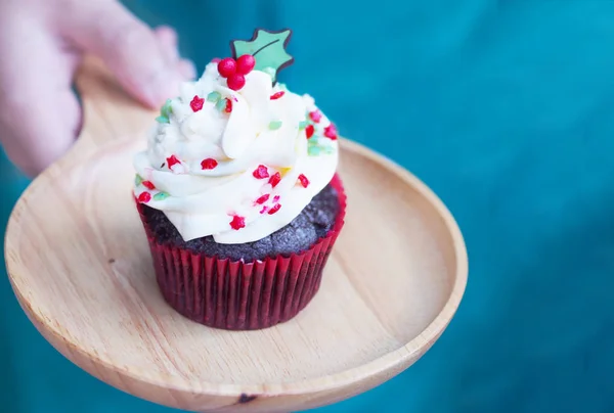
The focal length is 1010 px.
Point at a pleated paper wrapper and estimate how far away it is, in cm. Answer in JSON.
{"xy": [242, 281], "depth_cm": 33.2}
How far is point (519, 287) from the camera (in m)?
0.42
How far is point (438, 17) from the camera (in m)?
0.41
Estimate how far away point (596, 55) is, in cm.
38.6
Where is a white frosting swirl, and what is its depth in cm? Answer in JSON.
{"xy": [230, 157], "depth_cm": 31.8}
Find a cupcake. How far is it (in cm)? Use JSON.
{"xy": [240, 191], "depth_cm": 32.0}
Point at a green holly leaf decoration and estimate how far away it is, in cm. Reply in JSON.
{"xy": [265, 50], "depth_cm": 33.3}
